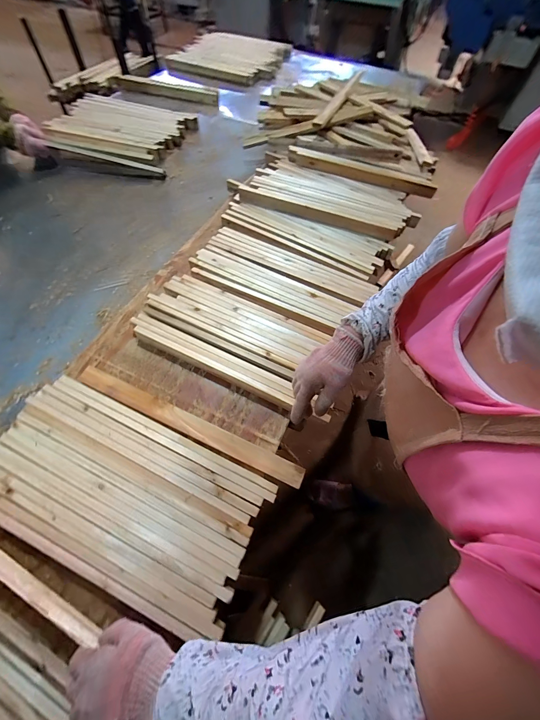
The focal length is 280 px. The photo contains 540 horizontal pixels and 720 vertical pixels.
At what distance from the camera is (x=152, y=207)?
971mm

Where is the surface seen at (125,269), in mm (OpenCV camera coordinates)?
(-412, -257, 807)

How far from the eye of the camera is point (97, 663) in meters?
0.32

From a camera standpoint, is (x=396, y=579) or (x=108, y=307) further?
(x=396, y=579)

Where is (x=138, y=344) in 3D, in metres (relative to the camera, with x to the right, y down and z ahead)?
(-0.315, -0.038, 0.677)

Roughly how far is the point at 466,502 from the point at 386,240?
796mm

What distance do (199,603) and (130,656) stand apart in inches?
4.60

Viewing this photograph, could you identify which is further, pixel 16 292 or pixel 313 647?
pixel 16 292

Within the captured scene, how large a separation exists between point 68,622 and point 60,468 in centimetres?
22.8

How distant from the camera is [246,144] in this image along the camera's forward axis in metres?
1.02

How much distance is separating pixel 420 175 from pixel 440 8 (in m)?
1.84

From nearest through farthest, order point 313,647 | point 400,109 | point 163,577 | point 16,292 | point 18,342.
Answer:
1. point 313,647
2. point 163,577
3. point 18,342
4. point 16,292
5. point 400,109

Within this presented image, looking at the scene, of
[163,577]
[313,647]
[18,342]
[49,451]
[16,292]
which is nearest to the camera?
[313,647]

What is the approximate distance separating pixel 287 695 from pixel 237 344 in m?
0.53

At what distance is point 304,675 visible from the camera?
25.6 cm

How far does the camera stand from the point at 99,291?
0.77m

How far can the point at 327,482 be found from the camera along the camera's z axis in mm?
1164

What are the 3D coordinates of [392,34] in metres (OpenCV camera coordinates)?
(0.746, -1.986, 1.725)

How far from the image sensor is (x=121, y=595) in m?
0.42

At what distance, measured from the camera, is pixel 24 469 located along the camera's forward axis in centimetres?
49.6

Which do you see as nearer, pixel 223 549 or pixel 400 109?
pixel 223 549

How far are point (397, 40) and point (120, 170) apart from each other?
6.347 feet

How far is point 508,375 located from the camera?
0.20m
